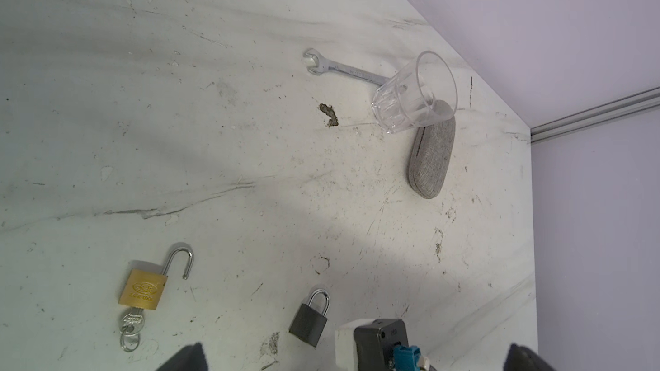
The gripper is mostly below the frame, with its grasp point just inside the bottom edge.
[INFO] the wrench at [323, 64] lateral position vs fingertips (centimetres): 4.0 left
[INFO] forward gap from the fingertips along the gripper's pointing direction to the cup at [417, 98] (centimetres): 30.7
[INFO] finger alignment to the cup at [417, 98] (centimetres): 7.3 right, 1.8 up
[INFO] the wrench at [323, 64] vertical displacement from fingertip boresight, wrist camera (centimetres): 4.9 up
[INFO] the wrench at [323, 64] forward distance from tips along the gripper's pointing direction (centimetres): 34.5
